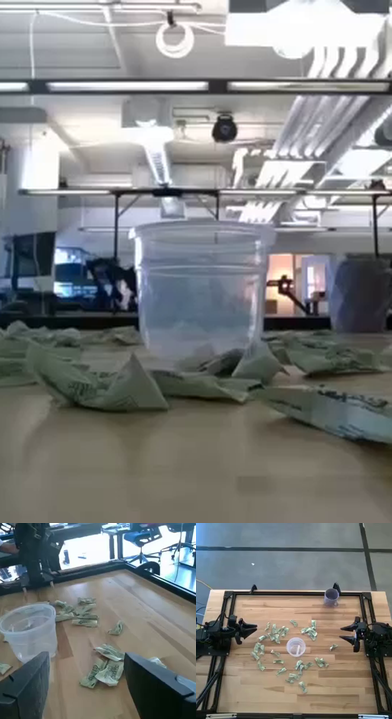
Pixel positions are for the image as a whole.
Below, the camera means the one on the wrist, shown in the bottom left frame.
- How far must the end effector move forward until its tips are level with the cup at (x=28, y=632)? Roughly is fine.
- Looks like 18 cm.
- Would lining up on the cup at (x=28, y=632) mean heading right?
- No
